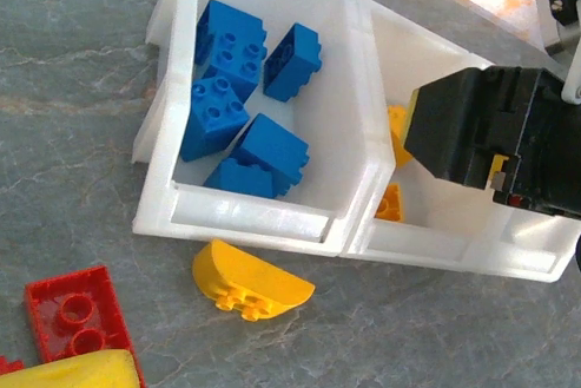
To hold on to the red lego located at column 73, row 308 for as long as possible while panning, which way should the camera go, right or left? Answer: left
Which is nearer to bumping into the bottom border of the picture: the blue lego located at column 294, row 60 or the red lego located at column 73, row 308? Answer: the red lego
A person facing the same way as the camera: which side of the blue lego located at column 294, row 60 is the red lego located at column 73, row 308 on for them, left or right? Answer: left
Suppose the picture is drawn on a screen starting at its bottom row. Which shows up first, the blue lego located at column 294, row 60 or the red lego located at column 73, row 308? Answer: the red lego
